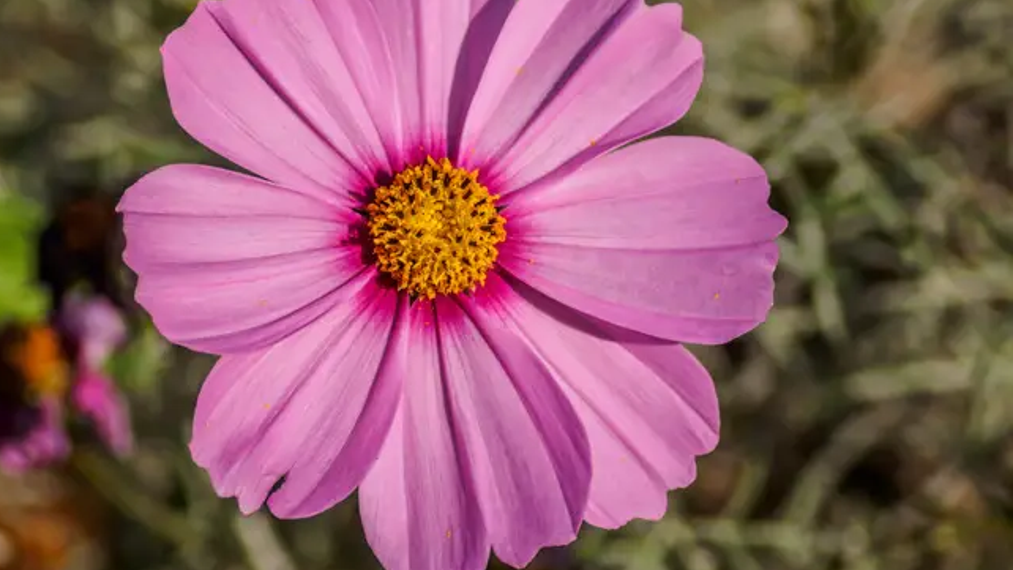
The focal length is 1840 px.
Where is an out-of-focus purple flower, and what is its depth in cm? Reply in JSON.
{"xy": [48, 386], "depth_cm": 26.8}
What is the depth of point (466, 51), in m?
0.20
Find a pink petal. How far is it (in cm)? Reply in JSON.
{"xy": [474, 453], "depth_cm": 20.0}
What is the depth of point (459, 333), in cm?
20.9
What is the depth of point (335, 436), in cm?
19.6
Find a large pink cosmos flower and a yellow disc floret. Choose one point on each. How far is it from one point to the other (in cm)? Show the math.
Large pink cosmos flower: pixel (447, 242), depth ≈ 20.8 cm
Yellow disc floret: pixel (434, 229), depth ≈ 20.7 cm
Difference in the image plane ≈ 0.2 cm
Depth difference = 20.8 - 20.7 = 0.1 cm
Distance = √(difference in the image plane² + depth difference²) = √(0.2² + 0.1²) = 0.2 cm
